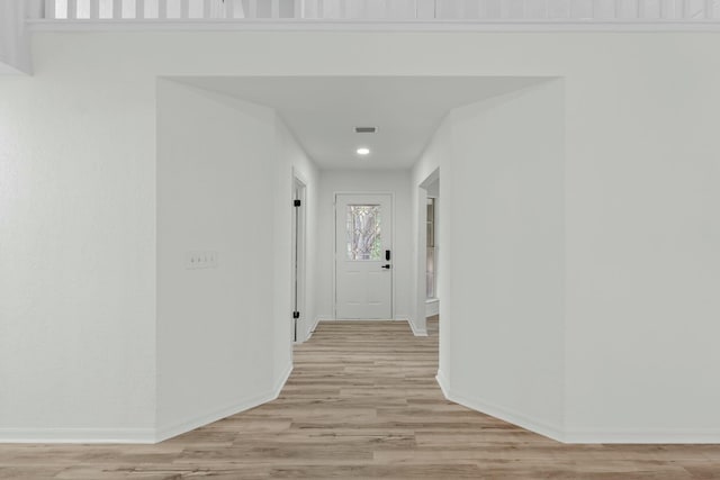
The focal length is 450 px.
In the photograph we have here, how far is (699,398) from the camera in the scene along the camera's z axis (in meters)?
2.80

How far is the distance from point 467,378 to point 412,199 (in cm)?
362

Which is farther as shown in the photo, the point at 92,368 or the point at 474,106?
the point at 474,106

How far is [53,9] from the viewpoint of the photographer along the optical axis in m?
2.88

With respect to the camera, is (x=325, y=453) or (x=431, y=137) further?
(x=431, y=137)

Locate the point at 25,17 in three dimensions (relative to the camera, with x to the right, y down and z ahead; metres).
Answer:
(-2.05, -1.36, 2.74)

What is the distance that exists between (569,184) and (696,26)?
4.04 feet

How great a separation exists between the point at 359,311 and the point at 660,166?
4.72 m

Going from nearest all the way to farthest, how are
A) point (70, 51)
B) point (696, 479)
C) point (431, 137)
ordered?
point (696, 479), point (70, 51), point (431, 137)

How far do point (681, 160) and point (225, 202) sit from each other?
2992mm

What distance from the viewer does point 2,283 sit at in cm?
278

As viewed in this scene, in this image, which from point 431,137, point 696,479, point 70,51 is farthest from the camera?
point 431,137

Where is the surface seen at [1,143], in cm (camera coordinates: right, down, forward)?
(-222, -60, 278)

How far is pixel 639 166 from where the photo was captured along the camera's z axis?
280cm

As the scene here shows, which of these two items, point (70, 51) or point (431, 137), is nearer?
point (70, 51)

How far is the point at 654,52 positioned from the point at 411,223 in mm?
4191

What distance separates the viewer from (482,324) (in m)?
3.28

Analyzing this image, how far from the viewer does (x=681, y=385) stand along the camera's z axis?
2.80m

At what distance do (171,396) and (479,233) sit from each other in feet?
7.83

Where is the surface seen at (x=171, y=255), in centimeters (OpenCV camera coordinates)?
(-121, 10, 289)

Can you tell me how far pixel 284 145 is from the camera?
3973 millimetres

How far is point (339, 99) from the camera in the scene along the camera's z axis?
3271 mm

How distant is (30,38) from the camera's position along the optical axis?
2.78 meters
